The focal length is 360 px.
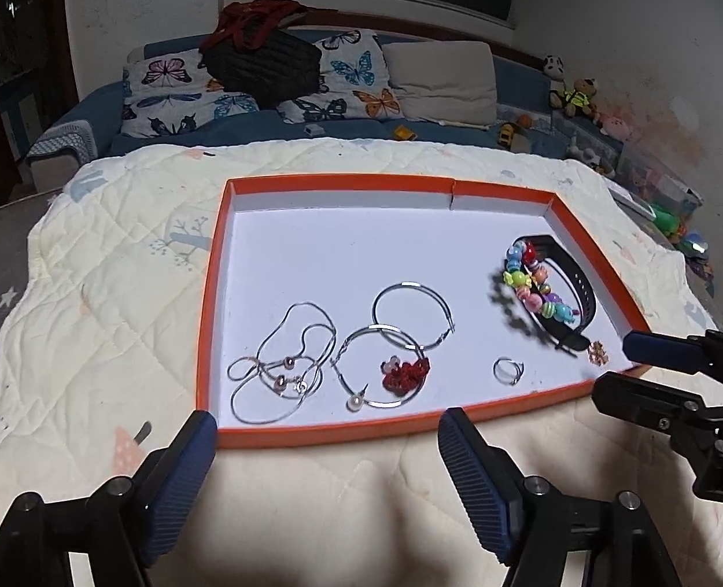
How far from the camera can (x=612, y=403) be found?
0.123 m

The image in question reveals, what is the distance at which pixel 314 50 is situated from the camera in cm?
122.9

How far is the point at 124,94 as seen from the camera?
107.6 centimetres

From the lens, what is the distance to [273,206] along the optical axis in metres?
0.267

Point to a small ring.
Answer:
[506,371]

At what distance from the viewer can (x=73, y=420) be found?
0.136m

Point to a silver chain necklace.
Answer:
(280, 373)

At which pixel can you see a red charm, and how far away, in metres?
(404,373), 0.183 metres

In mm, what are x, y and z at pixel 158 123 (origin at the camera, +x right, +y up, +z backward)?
(-753, 671, -1088)

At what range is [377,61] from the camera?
1359mm

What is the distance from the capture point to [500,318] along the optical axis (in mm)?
226

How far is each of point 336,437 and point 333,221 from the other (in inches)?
6.57

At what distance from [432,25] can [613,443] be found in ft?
7.083

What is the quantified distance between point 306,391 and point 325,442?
31 millimetres

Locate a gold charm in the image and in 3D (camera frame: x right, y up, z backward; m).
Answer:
(599,353), at (0.175, -0.039, -0.215)

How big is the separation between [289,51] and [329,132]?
433 millimetres

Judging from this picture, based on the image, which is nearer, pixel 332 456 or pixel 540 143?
pixel 332 456

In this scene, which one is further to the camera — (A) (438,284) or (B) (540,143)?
(B) (540,143)

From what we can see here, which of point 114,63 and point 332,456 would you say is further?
point 114,63

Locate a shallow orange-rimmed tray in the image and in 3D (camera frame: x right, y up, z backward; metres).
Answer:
(383, 429), at (0.011, -0.061, -0.151)

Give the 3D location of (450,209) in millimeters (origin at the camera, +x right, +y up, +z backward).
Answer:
(77, 73, -297)

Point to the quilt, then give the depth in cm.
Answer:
(106, 321), 18.1 cm

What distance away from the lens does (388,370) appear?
0.189 meters
